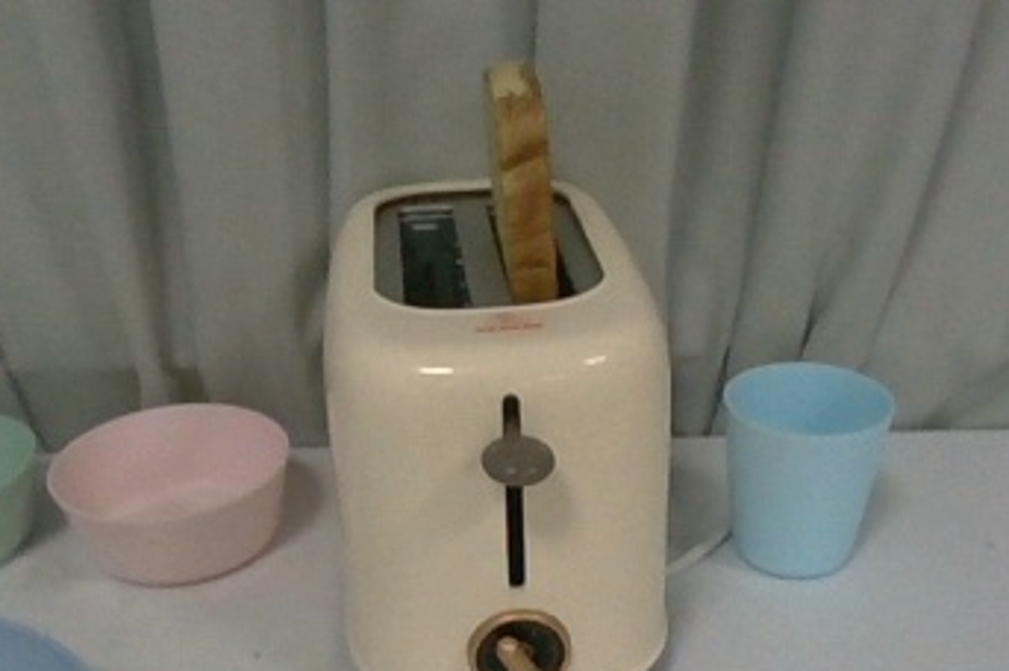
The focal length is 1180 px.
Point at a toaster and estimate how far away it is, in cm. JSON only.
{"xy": [498, 431], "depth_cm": 40.4}
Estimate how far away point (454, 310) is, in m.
0.434
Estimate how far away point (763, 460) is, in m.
0.532
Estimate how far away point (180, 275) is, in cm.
61.1
